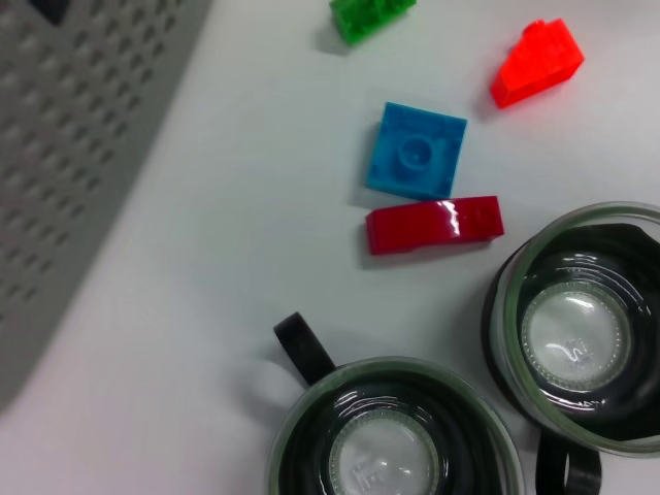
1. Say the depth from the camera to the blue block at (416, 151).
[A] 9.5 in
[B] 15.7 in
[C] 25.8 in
A
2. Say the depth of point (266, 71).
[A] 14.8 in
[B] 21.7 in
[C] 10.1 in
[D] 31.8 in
C
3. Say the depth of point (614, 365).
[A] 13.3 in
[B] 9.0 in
B
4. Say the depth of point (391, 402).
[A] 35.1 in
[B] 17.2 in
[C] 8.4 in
C
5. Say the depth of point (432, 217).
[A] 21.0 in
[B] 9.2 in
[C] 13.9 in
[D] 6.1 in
B
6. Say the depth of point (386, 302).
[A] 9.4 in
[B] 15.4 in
A
